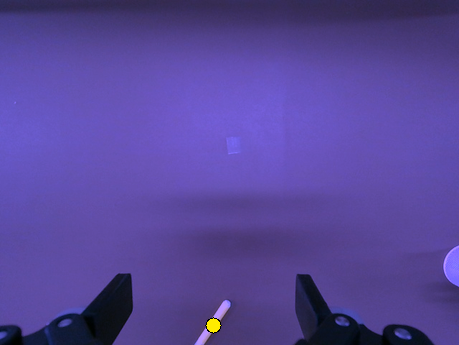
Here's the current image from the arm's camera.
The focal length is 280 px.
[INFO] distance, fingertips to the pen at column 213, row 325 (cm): 42.3
